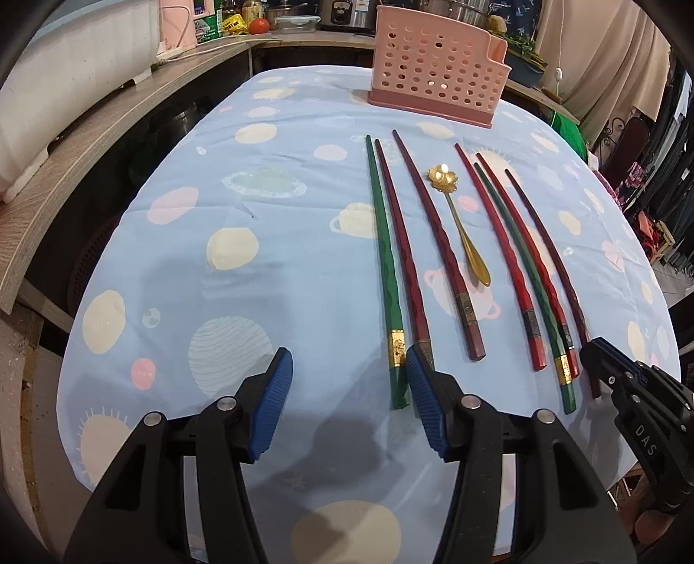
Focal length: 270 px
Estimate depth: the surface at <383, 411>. 11.7 centimeters.
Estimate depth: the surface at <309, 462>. 10.1 centimeters.
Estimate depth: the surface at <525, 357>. 13.3 centimeters.
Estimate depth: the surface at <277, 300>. 14.3 centimeters.
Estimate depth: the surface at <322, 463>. 10.1 centimeters.
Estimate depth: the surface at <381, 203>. 18.7 centimeters.
